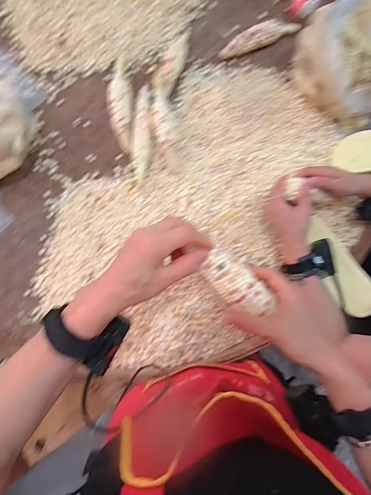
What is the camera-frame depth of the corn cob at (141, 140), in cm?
65.8
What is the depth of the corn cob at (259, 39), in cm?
72.4
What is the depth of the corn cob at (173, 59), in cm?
69.6
